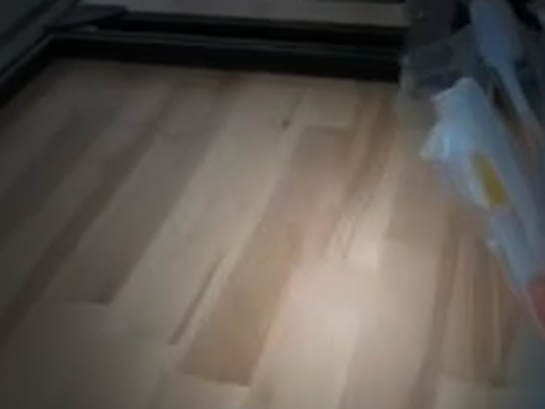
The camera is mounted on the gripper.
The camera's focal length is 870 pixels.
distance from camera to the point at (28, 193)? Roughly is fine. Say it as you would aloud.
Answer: Twenty-three inches
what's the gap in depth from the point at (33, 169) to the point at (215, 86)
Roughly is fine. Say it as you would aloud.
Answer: Five inches
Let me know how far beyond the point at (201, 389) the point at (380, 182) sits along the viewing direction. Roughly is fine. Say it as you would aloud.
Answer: Seven inches
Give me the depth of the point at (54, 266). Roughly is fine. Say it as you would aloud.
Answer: Twenty inches
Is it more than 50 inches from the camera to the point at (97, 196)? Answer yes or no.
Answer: No
